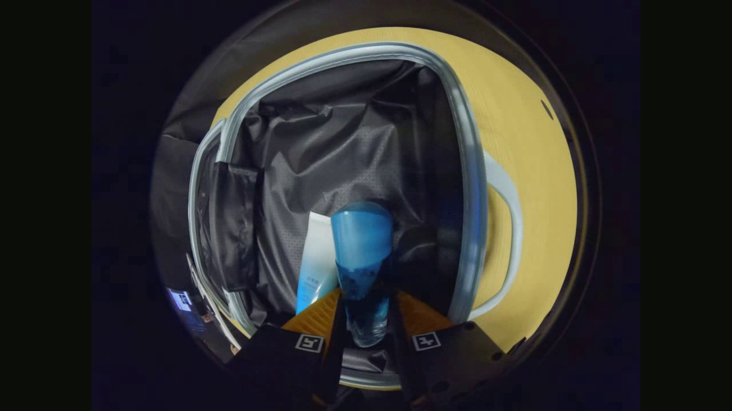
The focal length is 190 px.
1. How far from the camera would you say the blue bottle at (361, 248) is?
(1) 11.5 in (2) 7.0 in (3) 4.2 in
3
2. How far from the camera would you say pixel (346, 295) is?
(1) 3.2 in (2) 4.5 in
2
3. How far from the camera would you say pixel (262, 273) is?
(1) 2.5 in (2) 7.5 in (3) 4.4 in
2
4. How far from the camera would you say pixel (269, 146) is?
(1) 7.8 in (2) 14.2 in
1
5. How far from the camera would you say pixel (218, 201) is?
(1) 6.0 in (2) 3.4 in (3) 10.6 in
1
